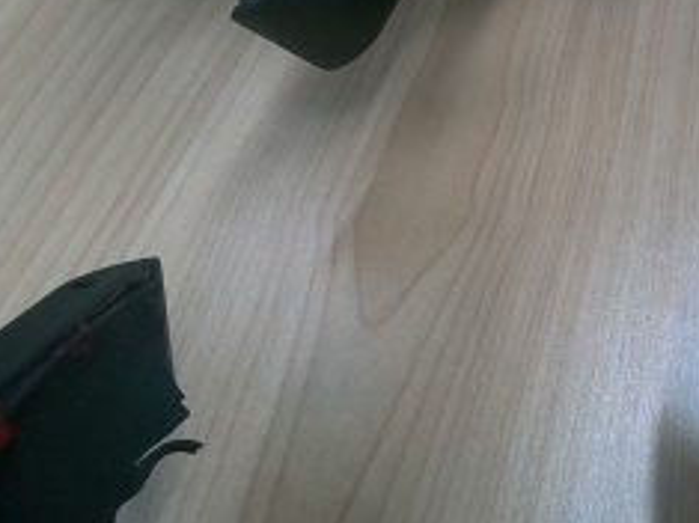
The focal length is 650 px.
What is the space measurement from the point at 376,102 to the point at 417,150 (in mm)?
18

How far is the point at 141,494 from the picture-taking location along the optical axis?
0.111m

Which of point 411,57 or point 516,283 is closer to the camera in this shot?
point 516,283

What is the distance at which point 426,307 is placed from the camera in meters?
0.122

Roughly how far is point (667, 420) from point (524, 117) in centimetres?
7.3

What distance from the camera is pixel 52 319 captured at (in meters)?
0.074

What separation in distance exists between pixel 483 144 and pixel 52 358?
0.329ft

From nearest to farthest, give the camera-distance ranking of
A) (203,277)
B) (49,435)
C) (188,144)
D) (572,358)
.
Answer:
1. (49,435)
2. (572,358)
3. (203,277)
4. (188,144)

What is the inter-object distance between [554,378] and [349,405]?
0.119 feet

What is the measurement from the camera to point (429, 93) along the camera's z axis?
0.151 meters

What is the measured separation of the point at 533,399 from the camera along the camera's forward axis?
0.358ft

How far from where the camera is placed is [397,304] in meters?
0.123

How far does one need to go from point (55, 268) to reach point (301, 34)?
0.071 meters

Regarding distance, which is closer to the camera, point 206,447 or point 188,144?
point 206,447

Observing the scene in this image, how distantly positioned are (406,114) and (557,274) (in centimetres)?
5.3

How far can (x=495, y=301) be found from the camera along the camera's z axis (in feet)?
0.393

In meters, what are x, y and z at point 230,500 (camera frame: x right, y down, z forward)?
(-0.019, 0.040, 0.108)

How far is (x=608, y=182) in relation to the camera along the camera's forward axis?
13.1 centimetres

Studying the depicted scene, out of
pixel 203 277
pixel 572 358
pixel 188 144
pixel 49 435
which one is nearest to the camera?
pixel 49 435

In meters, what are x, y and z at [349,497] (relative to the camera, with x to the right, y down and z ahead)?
(0.000, 0.039, 0.105)

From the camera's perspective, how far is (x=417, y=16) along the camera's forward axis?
16.5 centimetres

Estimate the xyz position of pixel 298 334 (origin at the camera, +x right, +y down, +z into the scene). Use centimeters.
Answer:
(-0.9, 1.4, 12.2)

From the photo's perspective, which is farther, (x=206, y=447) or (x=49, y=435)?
(x=206, y=447)
